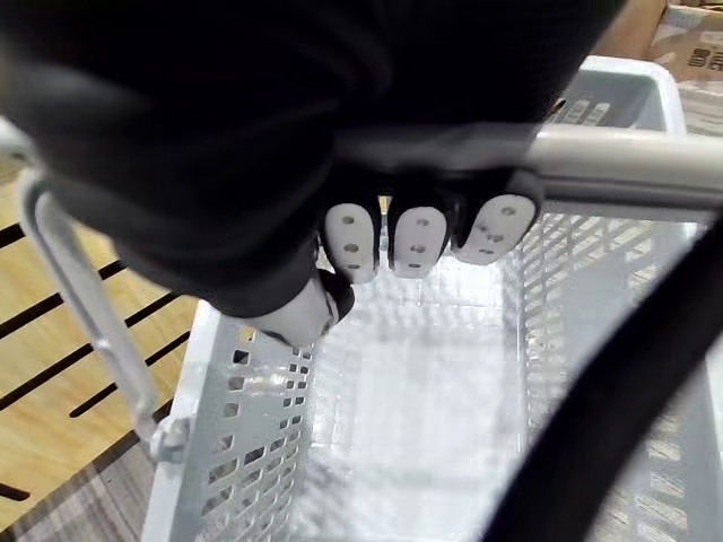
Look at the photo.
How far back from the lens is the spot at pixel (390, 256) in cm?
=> approx. 9.9 cm
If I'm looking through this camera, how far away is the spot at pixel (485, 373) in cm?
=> approx. 32.0 cm
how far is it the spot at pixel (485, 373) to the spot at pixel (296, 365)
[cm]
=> approx. 17.8 cm
